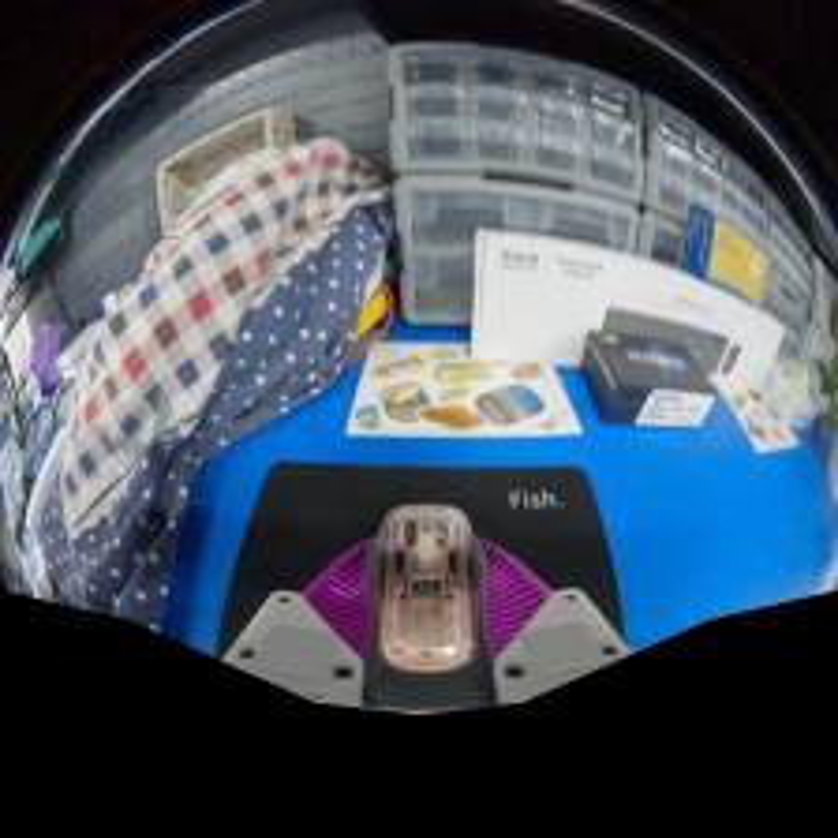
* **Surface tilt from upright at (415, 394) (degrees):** 88
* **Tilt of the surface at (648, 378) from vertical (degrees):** 85
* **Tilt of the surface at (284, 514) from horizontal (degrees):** 1
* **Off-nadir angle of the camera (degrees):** 46
